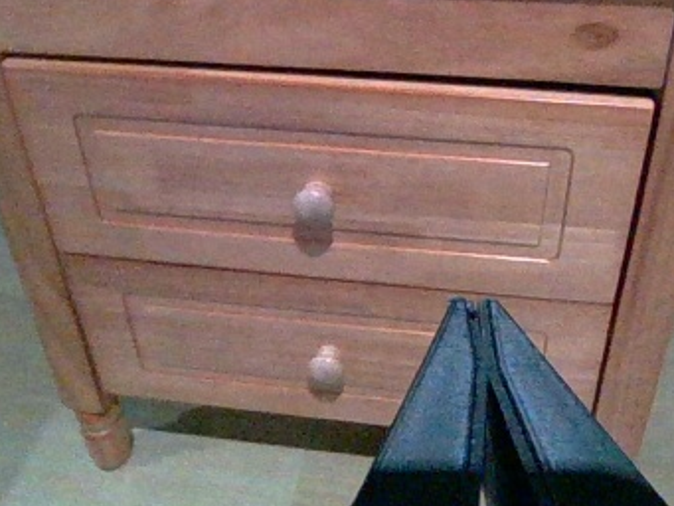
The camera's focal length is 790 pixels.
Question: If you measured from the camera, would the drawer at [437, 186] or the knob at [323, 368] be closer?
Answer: The drawer

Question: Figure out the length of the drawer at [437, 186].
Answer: About 377 mm

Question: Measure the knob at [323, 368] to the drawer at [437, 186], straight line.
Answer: About 187 mm

